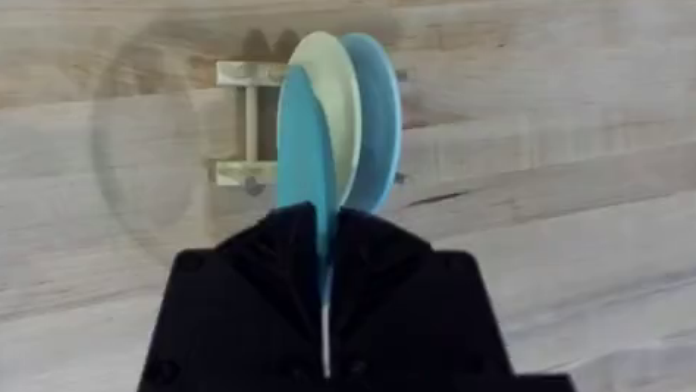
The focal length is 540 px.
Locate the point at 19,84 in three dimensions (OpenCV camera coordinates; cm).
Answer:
(-20.5, -7.0, 32.3)

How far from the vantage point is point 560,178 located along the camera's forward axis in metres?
0.469

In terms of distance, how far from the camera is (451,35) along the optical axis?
1.362ft

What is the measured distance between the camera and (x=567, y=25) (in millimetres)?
448

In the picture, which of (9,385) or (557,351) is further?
(557,351)

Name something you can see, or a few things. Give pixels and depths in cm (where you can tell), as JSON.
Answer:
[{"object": "turquoise plate", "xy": [301, 144]}, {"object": "rack", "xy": [251, 129], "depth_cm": 36.6}, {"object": "pale yellow plate", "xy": [335, 85], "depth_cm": 29.0}, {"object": "pale blue plate", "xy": [378, 109], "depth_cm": 29.0}]

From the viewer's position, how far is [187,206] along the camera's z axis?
1.210ft

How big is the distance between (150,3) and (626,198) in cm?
42.8

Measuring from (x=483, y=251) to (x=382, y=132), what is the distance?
0.686ft

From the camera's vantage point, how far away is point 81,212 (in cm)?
34.7

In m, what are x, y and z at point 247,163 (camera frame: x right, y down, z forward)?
(-0.069, -0.022, 0.364)

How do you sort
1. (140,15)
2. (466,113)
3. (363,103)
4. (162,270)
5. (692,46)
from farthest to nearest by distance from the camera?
(692,46), (466,113), (162,270), (140,15), (363,103)

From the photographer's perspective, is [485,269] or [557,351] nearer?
[485,269]

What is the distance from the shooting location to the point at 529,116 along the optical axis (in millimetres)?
449

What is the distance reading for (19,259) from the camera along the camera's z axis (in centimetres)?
33.8

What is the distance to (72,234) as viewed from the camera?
34.7cm

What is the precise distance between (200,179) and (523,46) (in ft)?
0.905

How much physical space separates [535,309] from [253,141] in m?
0.289
